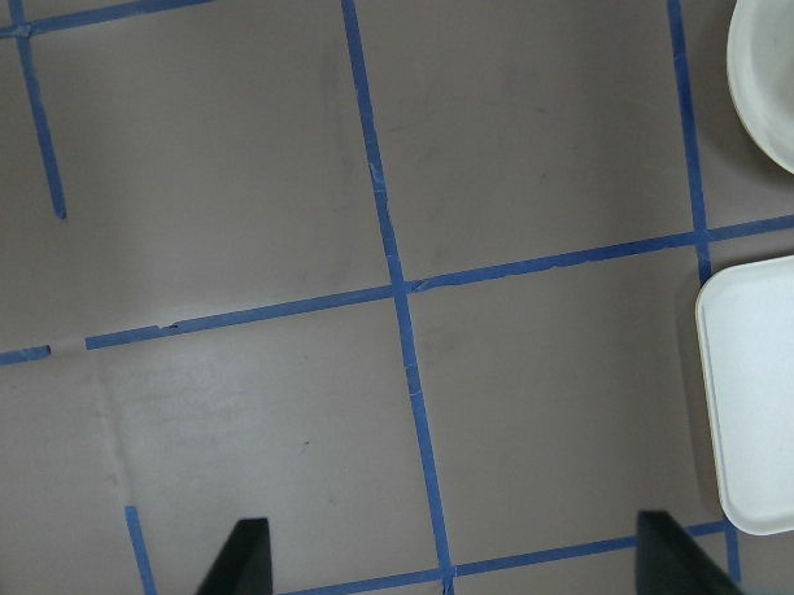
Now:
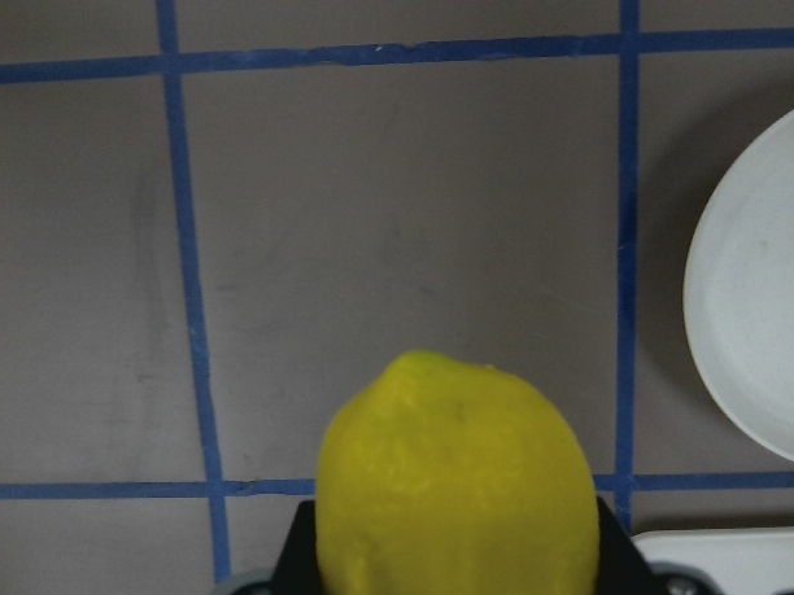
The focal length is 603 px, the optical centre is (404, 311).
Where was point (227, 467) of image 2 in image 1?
[406, 270]
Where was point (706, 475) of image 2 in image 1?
[761, 222]
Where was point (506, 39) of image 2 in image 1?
out of view
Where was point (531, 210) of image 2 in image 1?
[609, 40]
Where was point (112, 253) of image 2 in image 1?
[307, 114]
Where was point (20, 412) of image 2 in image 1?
[244, 250]
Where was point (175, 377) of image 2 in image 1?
[362, 204]
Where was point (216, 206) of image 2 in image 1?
[381, 68]
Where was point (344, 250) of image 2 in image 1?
[478, 88]
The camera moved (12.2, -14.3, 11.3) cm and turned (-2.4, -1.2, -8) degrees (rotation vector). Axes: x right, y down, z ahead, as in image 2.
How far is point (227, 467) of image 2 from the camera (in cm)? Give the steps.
Same point in image 1: (406, 270)
Lens distortion: small
With the camera's turn undone = (406, 270) rotated by (2.4, 1.2, 8) degrees = (426, 246)
Parallax in y = 246 - 467 = -221 px
Pixels from centre = 246 - 311 = -65 px
Depth = (focal length · move down - pixels from centre · move ahead) / parallax = (603 · (-14.3) - (-65) · 11.3) / (-221) = (-8622.9 - (-734.5)) / (-221) = -7888.4 / (-221) = 35.7 cm
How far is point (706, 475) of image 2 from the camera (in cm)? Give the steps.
Same point in image 1: (761, 222)
Lens distortion: small
With the camera's turn undone = (761, 222) rotated by (2.4, 1.2, 8) degrees = (791, 247)
Parallax in y = 247 - 475 = -228 px
Pixels from centre = 247 - 311 = -64 px
Depth = (focal length · move down - pixels from centre · move ahead) / parallax = (603 · (-14.3) - (-64) · 11.3) / (-228) = (-8622.9 - (-723.2)) / (-228) = -7899.7 / (-228) = 34.6 cm
